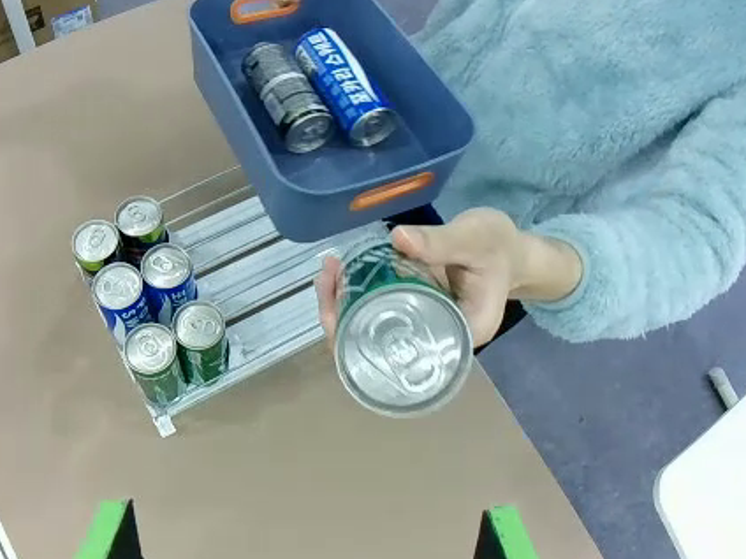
Operator: With the gripper opened to 10 cm, will the green can @ (197, 326) fit between the fingers?
Robot: yes
Operator: How far away from the viewer does the blue-white can @ (358, 106) sit?
Robot: ~57.0 cm
Operator: Give me the direct distance from the green can @ (197, 326) to the blue-white can @ (358, 106).
Robot: ~26.1 cm
